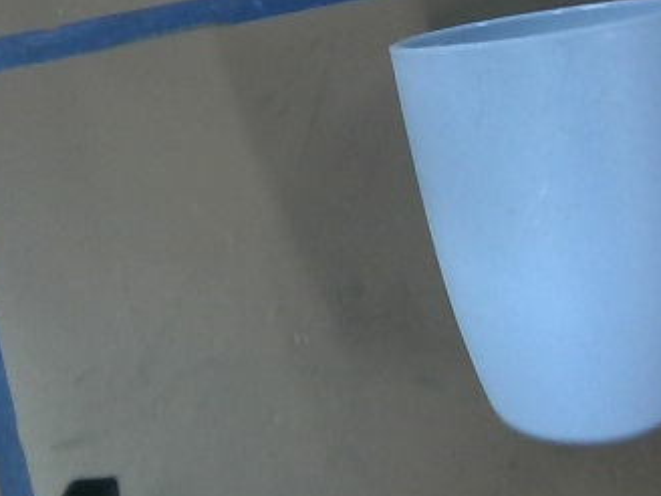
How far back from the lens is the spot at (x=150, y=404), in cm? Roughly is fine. 29
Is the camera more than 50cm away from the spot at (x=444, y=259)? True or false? False.
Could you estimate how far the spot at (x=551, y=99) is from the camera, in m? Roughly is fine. 0.21
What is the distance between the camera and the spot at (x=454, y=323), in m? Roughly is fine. 0.29
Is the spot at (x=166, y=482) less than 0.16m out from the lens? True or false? False.
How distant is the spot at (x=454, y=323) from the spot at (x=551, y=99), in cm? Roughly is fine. 10
